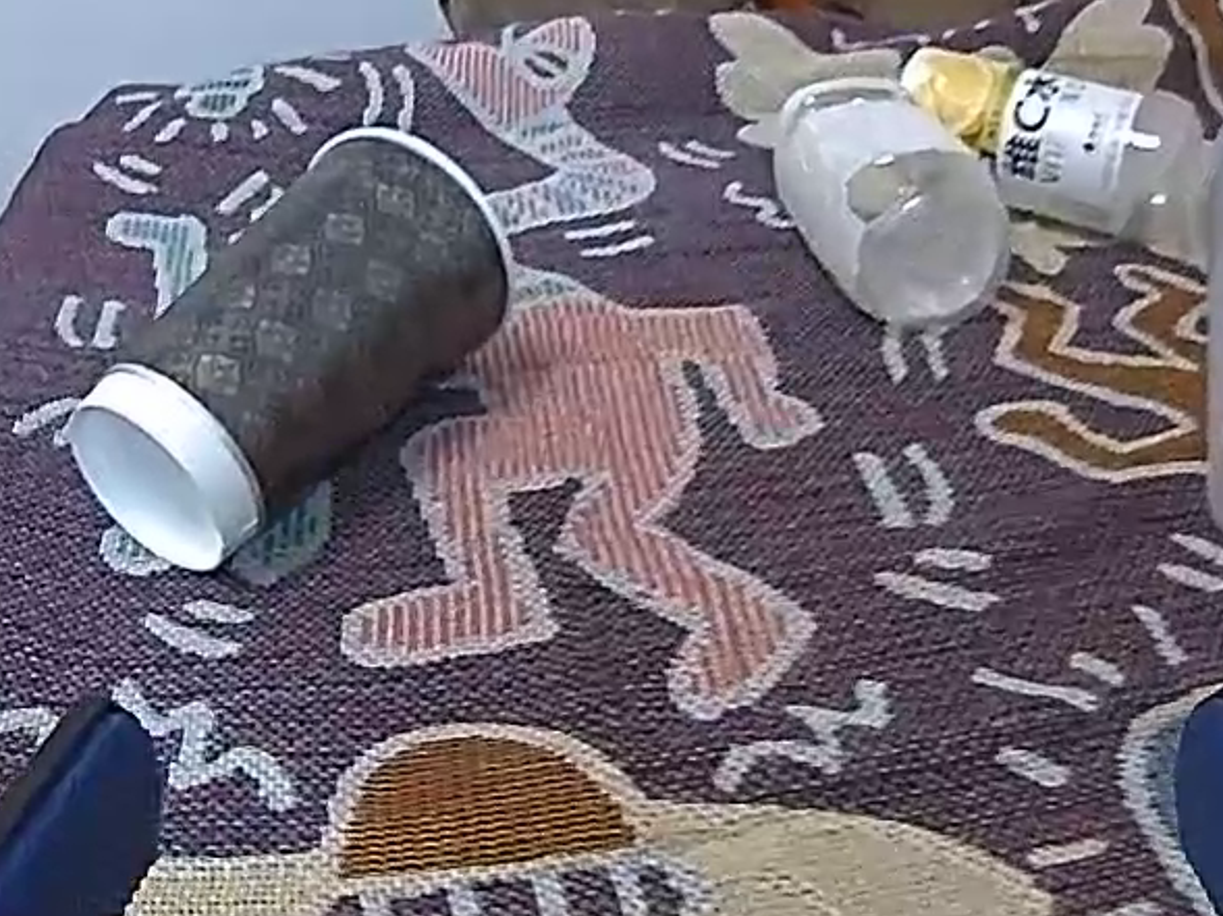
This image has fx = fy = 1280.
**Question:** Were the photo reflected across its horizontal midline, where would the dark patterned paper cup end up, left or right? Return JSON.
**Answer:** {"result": "left"}

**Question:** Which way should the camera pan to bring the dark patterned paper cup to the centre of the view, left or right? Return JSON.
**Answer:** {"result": "left"}

